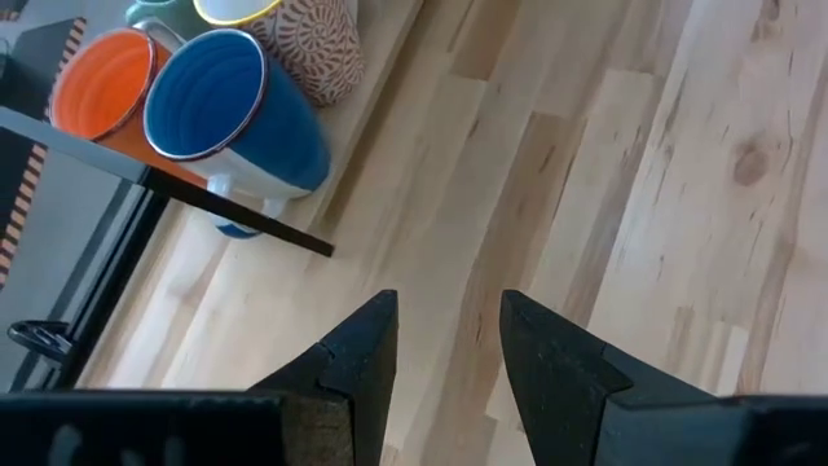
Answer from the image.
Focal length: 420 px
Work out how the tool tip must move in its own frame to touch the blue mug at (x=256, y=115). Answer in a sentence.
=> Measured from the fingertips in the gripper frame, the blue mug at (x=256, y=115) lies 0.098 meters to the left, 0.040 meters up and 0.139 meters forward.
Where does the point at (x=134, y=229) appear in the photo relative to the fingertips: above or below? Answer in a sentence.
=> In the photo, the point at (x=134, y=229) is above the fingertips.
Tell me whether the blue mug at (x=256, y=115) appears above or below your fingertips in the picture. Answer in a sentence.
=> In the picture, the blue mug at (x=256, y=115) is above the fingertips.
